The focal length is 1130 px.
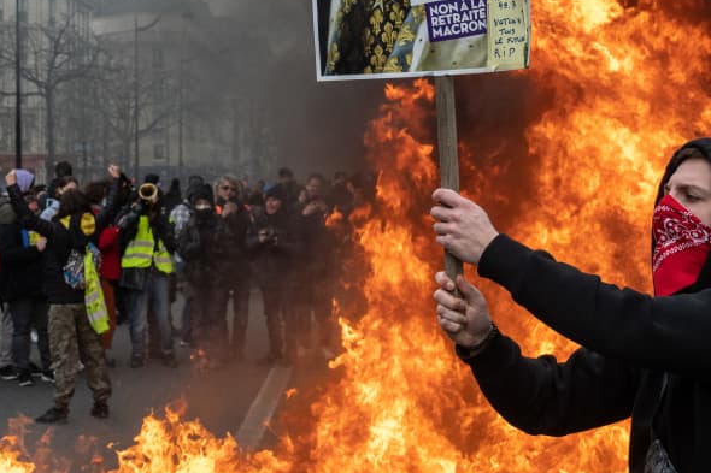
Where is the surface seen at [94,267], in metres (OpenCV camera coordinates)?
(-2.10, 0.25, 9.28)

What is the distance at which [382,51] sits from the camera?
3.78 m

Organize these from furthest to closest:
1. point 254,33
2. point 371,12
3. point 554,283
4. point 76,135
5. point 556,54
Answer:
1. point 76,135
2. point 254,33
3. point 556,54
4. point 371,12
5. point 554,283

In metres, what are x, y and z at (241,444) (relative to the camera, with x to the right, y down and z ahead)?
(-0.78, 1.43, 7.89)

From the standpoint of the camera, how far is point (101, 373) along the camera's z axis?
9223mm

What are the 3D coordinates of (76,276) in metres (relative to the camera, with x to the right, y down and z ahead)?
(-2.18, 0.31, 9.01)

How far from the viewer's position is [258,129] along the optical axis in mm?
22002

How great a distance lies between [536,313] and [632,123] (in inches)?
169

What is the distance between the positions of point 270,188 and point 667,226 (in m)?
10.7

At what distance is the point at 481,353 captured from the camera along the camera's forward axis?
2595mm

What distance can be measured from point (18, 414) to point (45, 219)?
1.75 meters

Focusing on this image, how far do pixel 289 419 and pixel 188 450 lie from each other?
10.4 ft

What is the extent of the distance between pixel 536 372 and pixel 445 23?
57.5 inches

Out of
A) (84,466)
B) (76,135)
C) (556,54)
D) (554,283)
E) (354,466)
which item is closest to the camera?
(554,283)

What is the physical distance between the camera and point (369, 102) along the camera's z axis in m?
10.4

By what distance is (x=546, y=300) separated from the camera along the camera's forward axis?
7.03 ft

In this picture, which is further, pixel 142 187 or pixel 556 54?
pixel 142 187

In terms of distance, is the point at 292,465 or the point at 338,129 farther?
the point at 338,129

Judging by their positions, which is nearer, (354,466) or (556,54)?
(354,466)

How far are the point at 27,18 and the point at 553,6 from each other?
7749 centimetres

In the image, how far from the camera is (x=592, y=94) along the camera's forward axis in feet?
20.8

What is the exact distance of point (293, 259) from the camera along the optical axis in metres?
12.1

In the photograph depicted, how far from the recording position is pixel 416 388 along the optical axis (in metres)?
5.86
